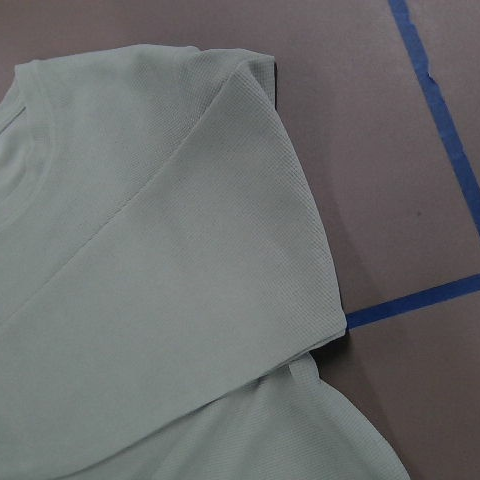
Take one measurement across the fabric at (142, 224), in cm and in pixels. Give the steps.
Physical span ≈ 30.2 cm
Edge pixels: (142, 44), (142, 438)
Span in the image = 438 - 44 = 394 px
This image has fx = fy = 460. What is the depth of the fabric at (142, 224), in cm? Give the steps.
Distance from the camera = focal length · physical span / span in the image = 460 · 30.2 / 394 = 35.3 cm
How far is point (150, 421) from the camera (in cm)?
34.6
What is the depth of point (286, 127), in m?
0.327
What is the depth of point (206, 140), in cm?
32.9
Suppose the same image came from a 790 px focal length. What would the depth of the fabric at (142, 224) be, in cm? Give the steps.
Distance from the camera = focal length · physical span / span in the image = 790 · 30.2 / 394 = 60.6 cm
